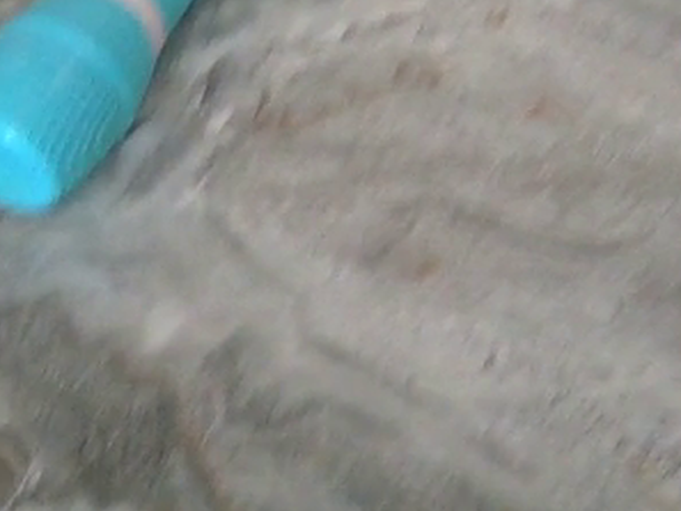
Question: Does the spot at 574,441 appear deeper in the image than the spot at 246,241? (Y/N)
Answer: N

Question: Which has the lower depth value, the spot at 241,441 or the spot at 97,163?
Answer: Closer: the spot at 241,441

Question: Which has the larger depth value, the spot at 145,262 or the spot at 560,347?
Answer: The more distant is the spot at 145,262.

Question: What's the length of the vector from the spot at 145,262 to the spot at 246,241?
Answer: approx 28 millimeters

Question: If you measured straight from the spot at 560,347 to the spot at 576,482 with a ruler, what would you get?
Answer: Roughly 32 millimeters in a straight line.

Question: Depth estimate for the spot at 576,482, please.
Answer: The depth is 183 millimeters.

